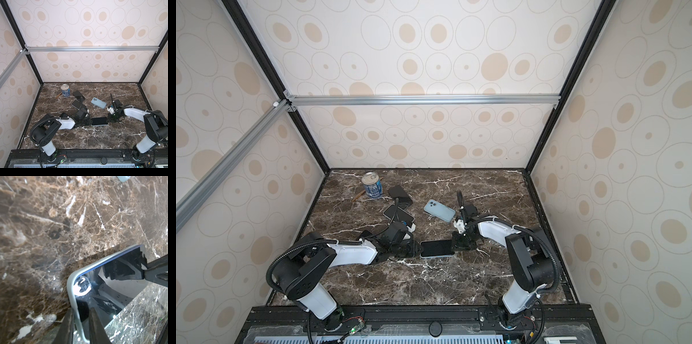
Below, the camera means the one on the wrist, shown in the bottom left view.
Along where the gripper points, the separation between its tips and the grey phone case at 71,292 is 5 millimetres.
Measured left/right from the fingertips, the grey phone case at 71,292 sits 8 millimetres to the left.
